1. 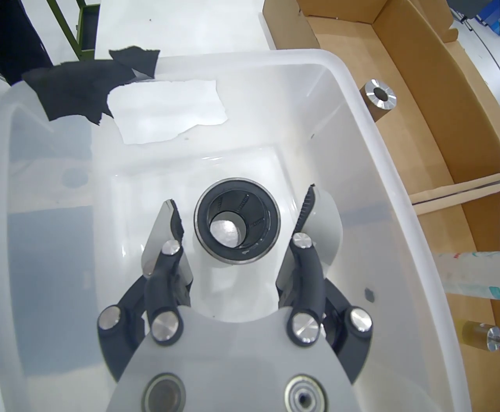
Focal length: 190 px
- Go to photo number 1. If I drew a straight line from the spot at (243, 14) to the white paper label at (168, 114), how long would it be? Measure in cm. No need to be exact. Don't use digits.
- twenty-six centimetres
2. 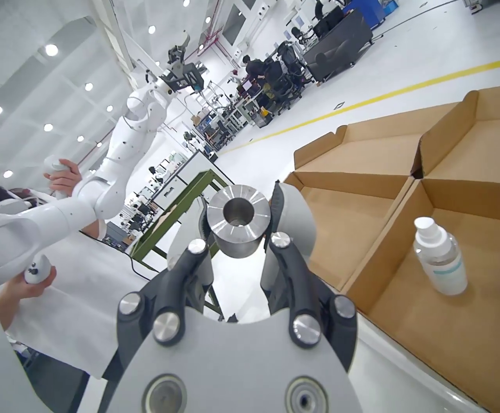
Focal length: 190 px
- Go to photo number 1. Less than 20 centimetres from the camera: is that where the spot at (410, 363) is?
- yes
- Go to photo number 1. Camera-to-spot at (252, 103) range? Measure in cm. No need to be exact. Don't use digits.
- fourteen centimetres
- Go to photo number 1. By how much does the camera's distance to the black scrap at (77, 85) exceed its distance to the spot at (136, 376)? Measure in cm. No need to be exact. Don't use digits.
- four centimetres
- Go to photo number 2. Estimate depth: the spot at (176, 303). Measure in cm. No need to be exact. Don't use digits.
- six centimetres
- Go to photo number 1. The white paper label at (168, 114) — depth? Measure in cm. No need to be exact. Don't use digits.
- thirteen centimetres
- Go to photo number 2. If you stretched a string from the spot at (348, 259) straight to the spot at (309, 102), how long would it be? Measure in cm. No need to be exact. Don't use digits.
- three hundred seventy-nine centimetres
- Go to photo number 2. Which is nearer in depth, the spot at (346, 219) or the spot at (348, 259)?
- the spot at (348, 259)
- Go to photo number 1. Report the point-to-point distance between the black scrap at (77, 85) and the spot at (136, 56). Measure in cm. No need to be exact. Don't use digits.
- three centimetres
